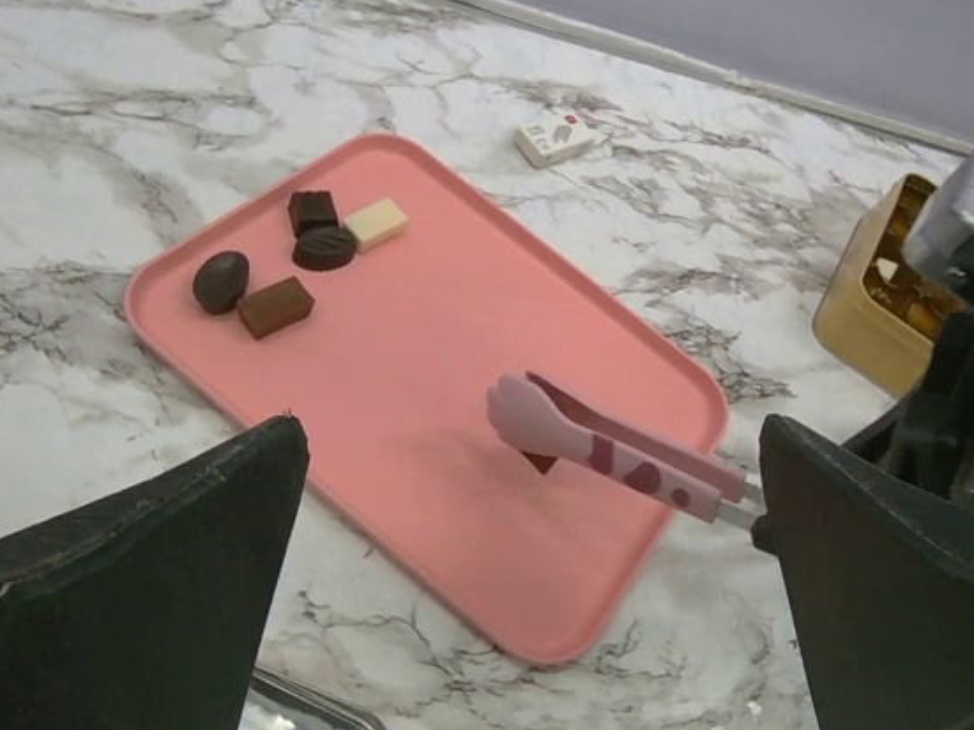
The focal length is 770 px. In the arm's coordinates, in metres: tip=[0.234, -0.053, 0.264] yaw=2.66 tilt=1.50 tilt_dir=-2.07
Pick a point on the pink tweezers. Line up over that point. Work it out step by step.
Pink tweezers: at (552, 428)
Spot straight below the gripper: (368, 690)
Error right in the image ≈ 0.059 m
Error up in the image ≈ 0.102 m
Image right, in the arm's axes = (cos(yaw), sin(yaw)) = (cos(2.66), sin(2.66)) = (-0.886, 0.463)
Image up, in the arm's axes = (-sin(yaw), cos(yaw)) = (-0.463, -0.886)
Move = error right × image right + error up × image up = 0.059 × (-0.886, 0.463) + 0.102 × (-0.463, -0.886) = (-0.100, -0.063) m
New position = tip + move = (0.234, -0.053) + (-0.100, -0.063) = (0.134, -0.116) m
Distance to move = √((-0.100)² + (-0.063)²) = 0.118 m
Lined up before moving (within 0.02 m)? 0.118 ≥ 0.02, so no
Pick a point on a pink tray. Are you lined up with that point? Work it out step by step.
Pink tray: at (458, 308)
Spot straight below the gripper: (368, 690)
Error right in the image ≈ 0.023 m
Error up in the image ≈ 0.217 m
Image right, in the arm's axes = (cos(yaw), sin(yaw)) = (cos(2.66), sin(2.66)) = (-0.886, 0.463)
Image up, in the arm's axes = (-sin(yaw), cos(yaw)) = (-0.463, -0.886)
Move = error right × image right + error up × image up = 0.023 × (-0.886, 0.463) + 0.217 × (-0.463, -0.886) = (-0.121, -0.182) m
New position = tip + move = (0.234, -0.053) + (-0.121, -0.182) = (0.113, -0.235) m
Distance to move = √((-0.121)² + (-0.182)²) = 0.219 m
Lined up (within 0.02 m)? 0.219 ≥ 0.02, so no
